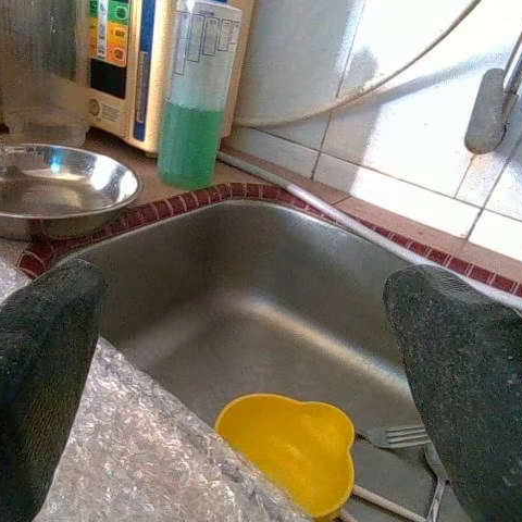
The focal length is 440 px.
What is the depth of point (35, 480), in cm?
6.7
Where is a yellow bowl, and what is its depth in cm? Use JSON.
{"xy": [297, 440], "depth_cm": 35.2}
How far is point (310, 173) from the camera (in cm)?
55.5
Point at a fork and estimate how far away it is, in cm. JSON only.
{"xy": [394, 437], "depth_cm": 39.9}
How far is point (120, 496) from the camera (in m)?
0.148
